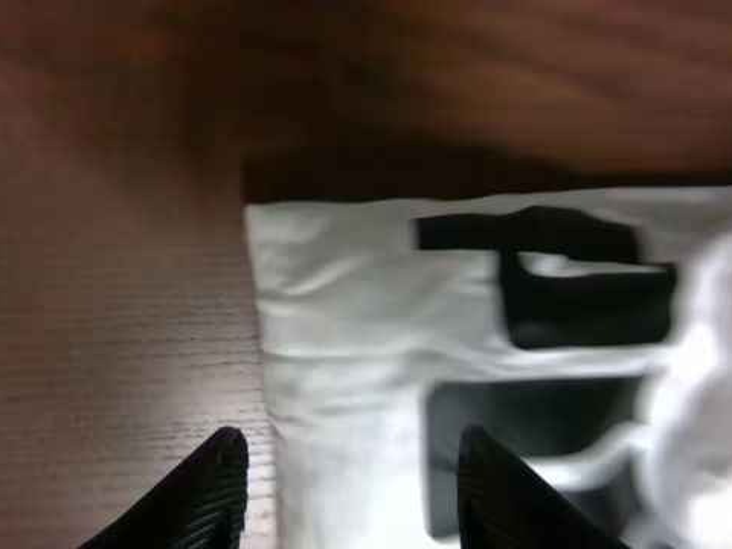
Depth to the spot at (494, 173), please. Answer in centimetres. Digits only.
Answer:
18.7
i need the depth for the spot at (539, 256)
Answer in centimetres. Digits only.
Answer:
15.8
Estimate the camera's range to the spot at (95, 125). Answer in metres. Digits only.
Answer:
0.151
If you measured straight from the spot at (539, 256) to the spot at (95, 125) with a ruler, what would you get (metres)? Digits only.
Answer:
0.146
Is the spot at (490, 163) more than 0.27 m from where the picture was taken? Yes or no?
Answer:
No
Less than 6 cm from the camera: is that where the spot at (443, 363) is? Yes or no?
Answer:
No
